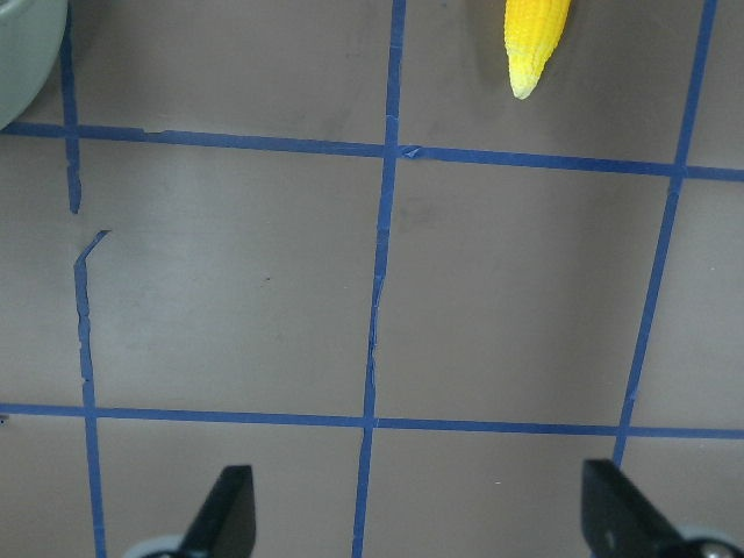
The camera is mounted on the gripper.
What would it take, sideways and vertically, for the arm to point at the corn near [533, 22]?
Just 95mm right and 212mm up.
How far forward, along the gripper's axis, is the corn near [533, 22] from the tips of the jaws?
233mm forward.
